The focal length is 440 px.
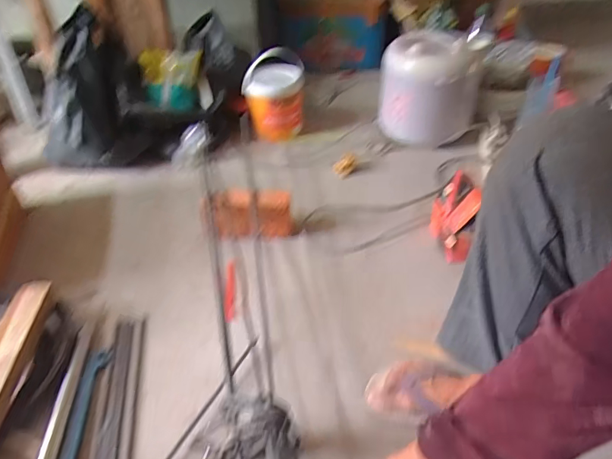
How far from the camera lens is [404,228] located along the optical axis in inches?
38.26

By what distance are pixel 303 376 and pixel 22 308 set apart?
0.479 m

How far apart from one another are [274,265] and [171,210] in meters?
0.317

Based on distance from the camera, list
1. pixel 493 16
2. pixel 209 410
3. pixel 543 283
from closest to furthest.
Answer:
pixel 543 283 < pixel 209 410 < pixel 493 16

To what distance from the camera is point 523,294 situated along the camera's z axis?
447 millimetres

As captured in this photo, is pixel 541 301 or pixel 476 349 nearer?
pixel 541 301

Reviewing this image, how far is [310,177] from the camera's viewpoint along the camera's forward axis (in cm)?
113.3

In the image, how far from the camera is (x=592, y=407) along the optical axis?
1.083 ft

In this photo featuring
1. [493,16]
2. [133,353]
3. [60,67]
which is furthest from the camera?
[493,16]

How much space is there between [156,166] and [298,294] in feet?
1.735

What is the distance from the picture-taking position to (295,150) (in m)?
1.202

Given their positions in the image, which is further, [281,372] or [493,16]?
[493,16]

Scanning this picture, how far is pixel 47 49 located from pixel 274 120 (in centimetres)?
63.3

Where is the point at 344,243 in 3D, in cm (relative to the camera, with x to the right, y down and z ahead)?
(8.2, 3.0, 93.9)

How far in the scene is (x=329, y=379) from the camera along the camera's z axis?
2.608 feet

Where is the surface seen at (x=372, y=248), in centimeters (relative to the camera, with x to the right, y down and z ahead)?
(14.2, 4.0, 93.7)

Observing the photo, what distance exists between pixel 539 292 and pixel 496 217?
0.085 meters

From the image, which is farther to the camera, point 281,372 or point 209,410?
point 281,372

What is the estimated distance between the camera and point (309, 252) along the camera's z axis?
920mm

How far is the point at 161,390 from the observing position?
741 mm

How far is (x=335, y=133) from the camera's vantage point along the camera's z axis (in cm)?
133.6

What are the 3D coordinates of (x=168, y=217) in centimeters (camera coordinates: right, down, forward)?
(-31.4, -2.7, 101.7)

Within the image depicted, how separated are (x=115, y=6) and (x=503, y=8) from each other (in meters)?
1.270
